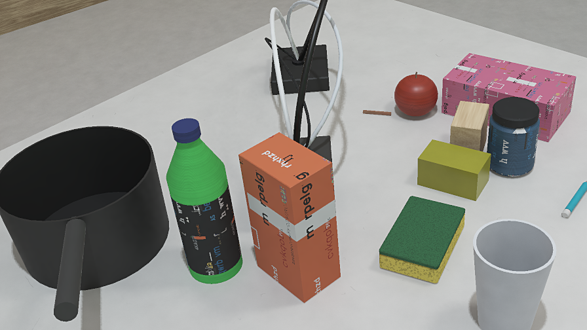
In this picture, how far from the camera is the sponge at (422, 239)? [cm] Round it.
83
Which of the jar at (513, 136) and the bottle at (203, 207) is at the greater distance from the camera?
jar
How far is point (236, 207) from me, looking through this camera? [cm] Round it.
96
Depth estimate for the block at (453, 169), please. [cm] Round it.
91
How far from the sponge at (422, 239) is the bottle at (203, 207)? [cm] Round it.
26
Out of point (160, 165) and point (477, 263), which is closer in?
point (477, 263)
